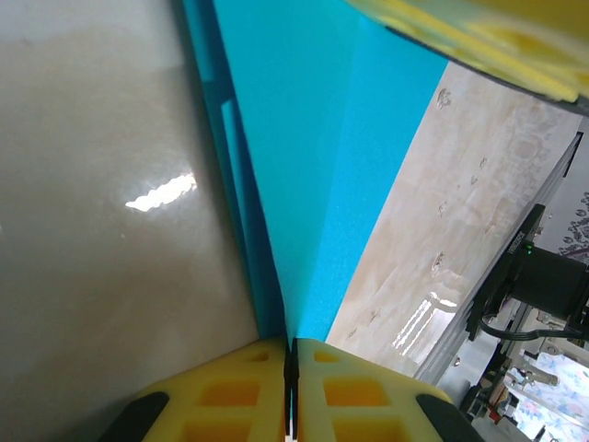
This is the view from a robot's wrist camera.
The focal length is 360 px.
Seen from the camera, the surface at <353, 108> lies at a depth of 3 in.
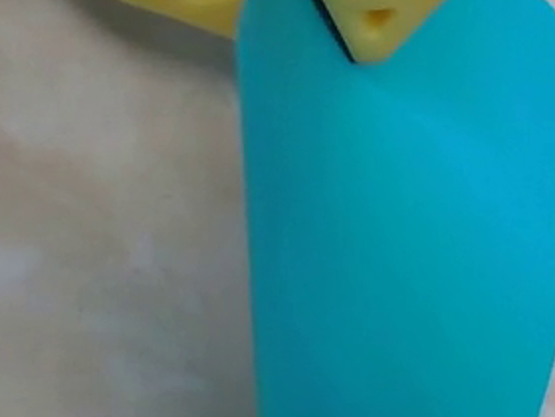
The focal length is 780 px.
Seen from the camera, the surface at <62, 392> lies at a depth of 4 in.
